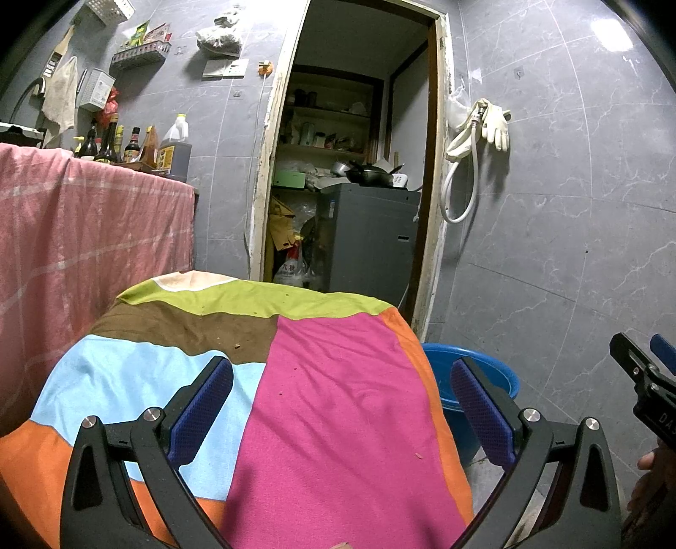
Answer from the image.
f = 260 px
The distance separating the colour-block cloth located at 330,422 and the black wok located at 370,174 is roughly 147.1 cm.
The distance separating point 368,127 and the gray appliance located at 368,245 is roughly 135.9 cm.
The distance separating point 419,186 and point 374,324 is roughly 130.9 cm.
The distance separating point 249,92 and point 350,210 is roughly 74.9 cm.
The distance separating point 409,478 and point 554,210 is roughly 79.7 cm.
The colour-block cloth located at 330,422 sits 19.2 cm from the camera.
